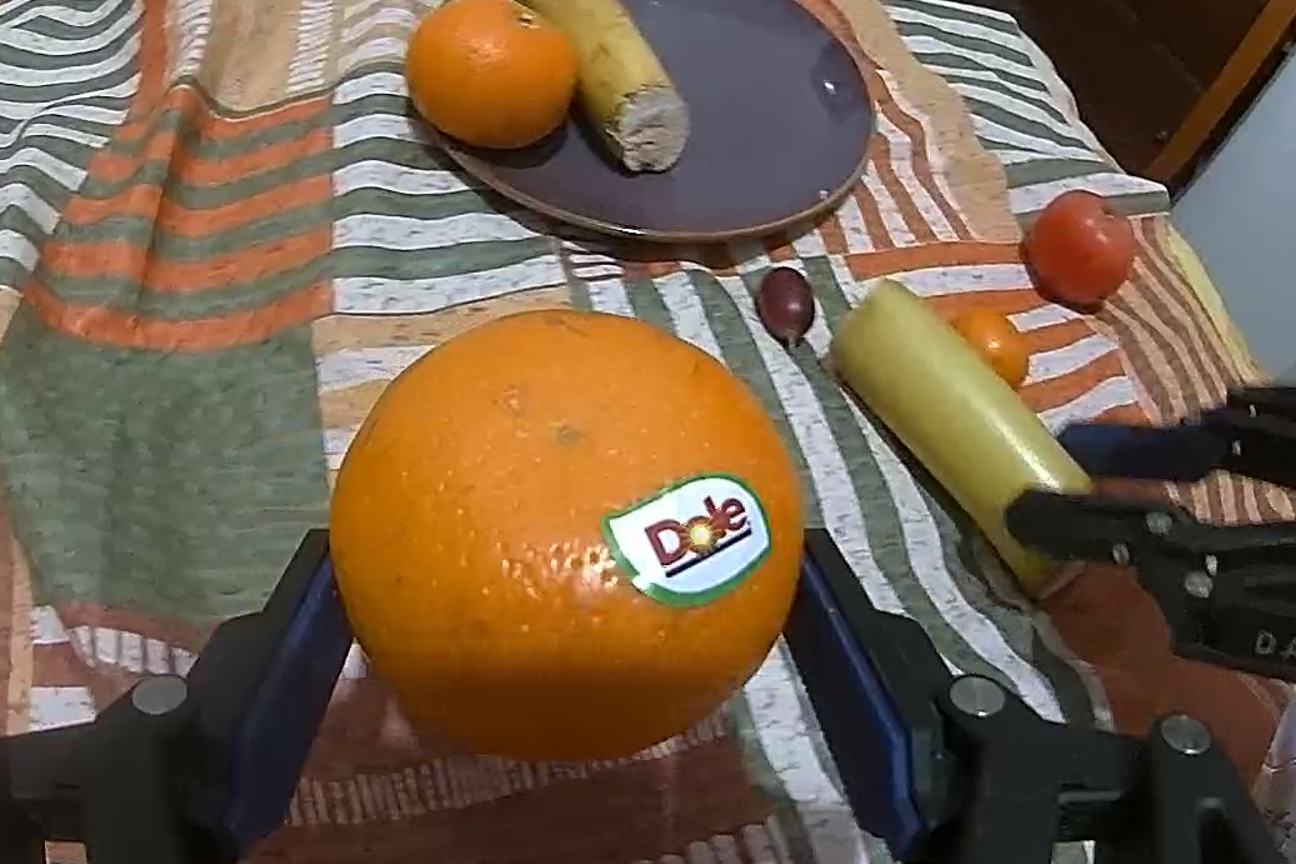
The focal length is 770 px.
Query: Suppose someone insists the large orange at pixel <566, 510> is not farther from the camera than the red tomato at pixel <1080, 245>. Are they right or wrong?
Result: Right
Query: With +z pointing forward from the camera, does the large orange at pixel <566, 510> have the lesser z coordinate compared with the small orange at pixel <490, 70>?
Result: Yes
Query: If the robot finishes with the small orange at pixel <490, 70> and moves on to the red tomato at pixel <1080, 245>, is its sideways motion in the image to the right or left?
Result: Right
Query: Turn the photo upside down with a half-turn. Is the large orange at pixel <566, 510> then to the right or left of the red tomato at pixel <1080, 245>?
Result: Right
